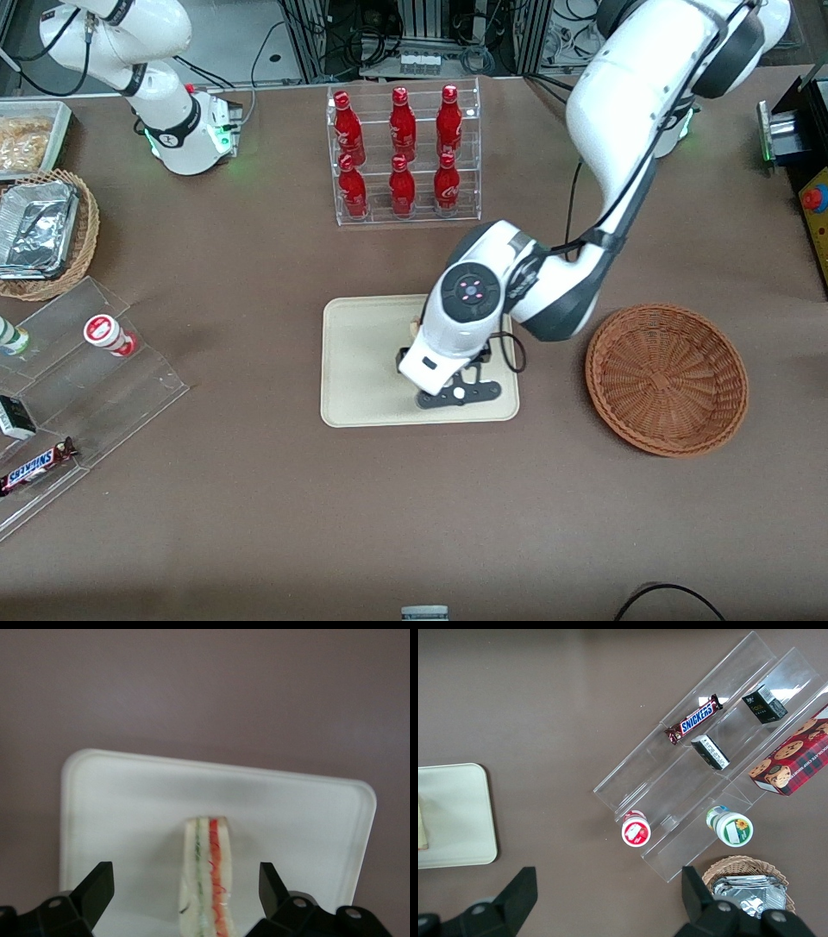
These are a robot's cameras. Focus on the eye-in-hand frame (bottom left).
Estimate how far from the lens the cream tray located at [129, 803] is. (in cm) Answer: About 29.2 cm from the camera.
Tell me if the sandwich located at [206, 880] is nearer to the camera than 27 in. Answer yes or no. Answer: yes
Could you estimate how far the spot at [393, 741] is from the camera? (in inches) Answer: Looks like 12.2 in.
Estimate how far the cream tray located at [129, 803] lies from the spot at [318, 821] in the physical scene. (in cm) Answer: Approximately 23.6 cm.
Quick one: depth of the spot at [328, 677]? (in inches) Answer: It's roughly 11.4 in from the lens.
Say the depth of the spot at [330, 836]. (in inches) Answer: 12.7 in.
